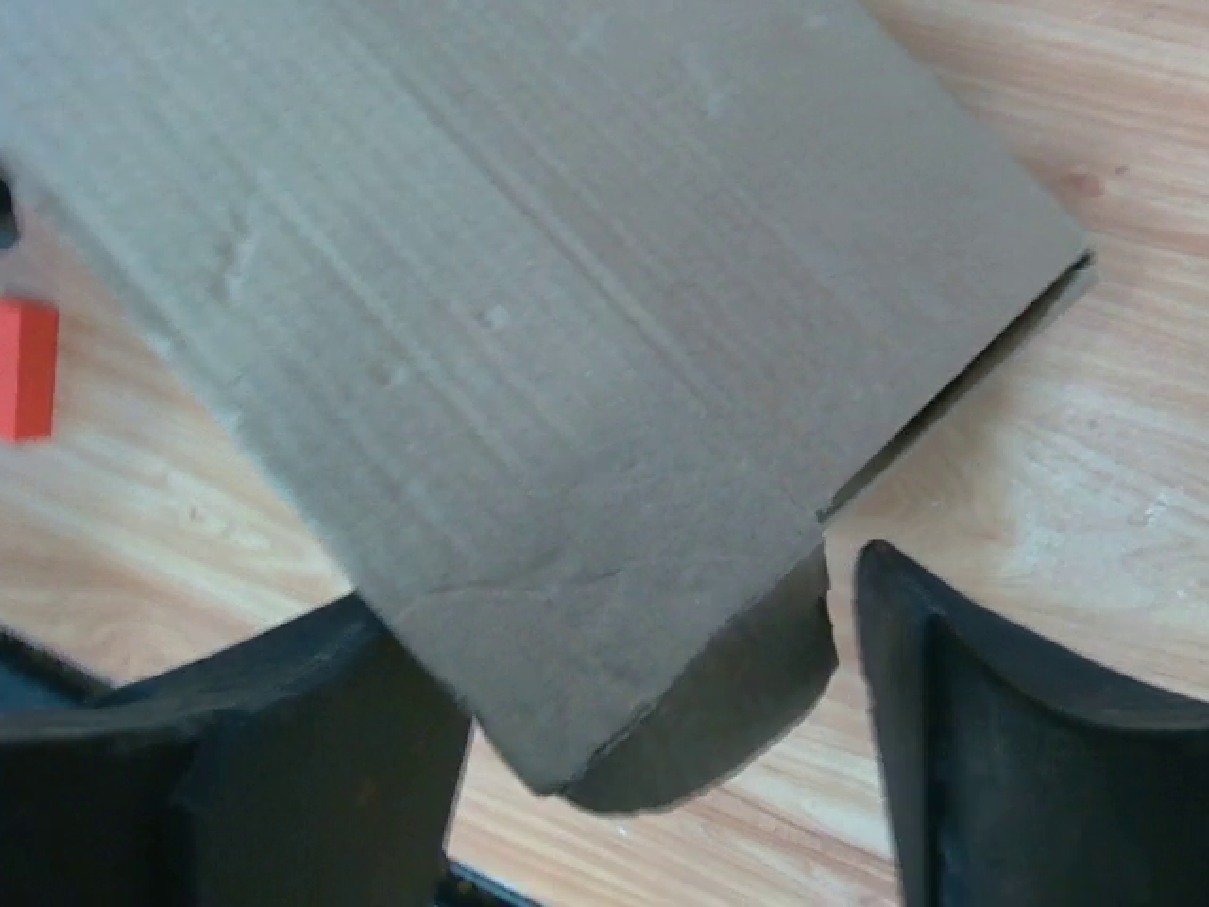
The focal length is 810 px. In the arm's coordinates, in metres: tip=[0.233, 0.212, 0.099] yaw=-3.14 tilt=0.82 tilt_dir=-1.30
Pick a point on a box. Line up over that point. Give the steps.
Box: at (571, 263)
Going straight down, the gripper lands at: (673, 546)
Offset right in the picture ~ -0.003 m
Offset up in the picture ~ 0.047 m
Picture right, in the arm's axes = (cos(yaw), sin(yaw)) = (cos(-3.14), sin(-3.14)) = (-1.000, -0.002)
Picture up, in the arm's axes = (-sin(yaw), cos(yaw)) = (0.002, -1.000)
Move = offset right * picture right + offset up * picture up = -0.003 * (-1.000, -0.002) + 0.047 * (0.002, -1.000) = (0.003, -0.047) m
New position = tip + move = (0.233, 0.212) + (0.003, -0.047) = (0.236, 0.165) m
Distance to move = sqrt(0.003**2 + (-0.047)**2) = 0.047 m
Lined up to begin with (within 0.02 m)? 0.047 >= 0.02, so no
